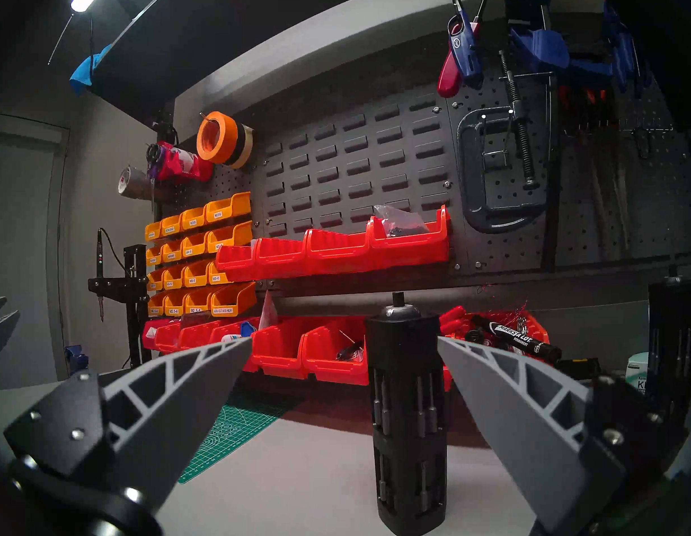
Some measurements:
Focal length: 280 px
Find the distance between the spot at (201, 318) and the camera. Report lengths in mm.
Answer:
Roughly 611 mm
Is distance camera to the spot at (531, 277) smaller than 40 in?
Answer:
Yes
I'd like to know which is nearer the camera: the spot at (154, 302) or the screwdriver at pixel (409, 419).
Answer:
The screwdriver at pixel (409, 419)
